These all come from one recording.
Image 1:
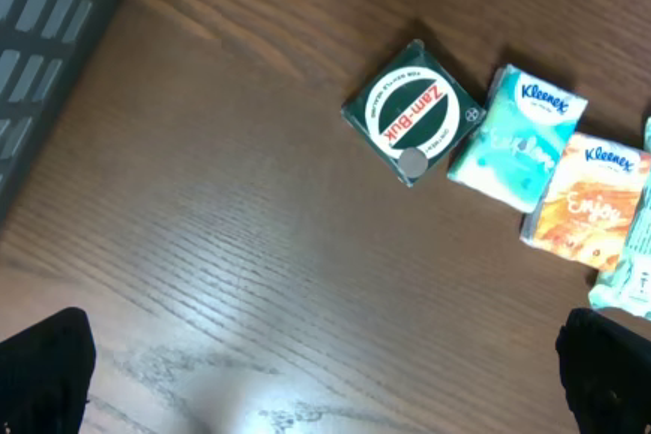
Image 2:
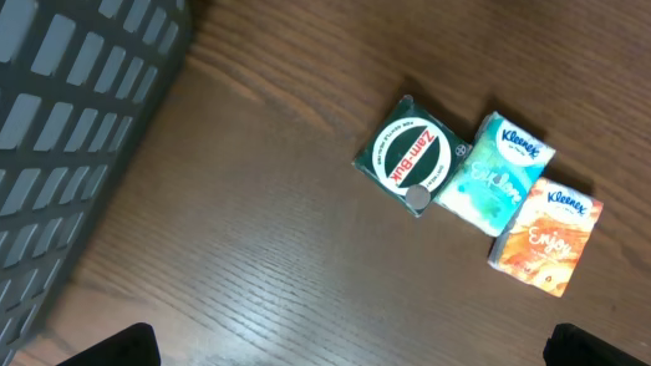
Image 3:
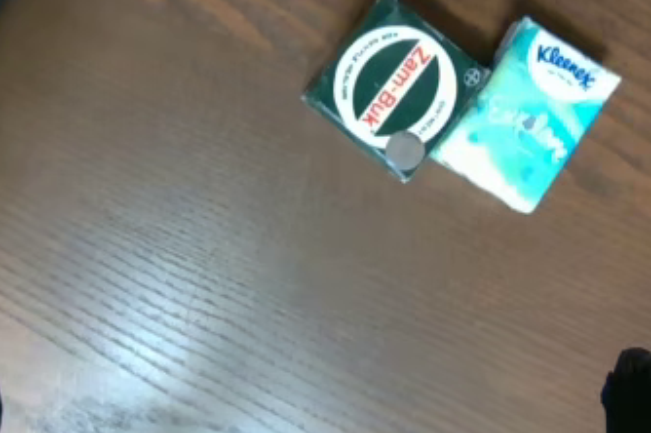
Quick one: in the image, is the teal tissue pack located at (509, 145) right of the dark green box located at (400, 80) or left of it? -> right
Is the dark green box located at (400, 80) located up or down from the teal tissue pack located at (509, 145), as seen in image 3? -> up
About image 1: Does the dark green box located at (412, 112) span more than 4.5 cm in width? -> yes
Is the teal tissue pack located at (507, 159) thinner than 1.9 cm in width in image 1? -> no
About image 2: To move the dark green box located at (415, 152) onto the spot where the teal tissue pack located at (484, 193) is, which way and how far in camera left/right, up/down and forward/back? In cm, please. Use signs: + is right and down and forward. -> (4.8, 2.9, -0.4)
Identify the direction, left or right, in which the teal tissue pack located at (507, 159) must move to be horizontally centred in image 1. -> left
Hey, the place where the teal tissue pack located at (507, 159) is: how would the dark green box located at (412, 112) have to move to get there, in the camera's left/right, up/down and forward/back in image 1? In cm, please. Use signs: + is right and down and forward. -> (5.5, 2.7, -0.3)
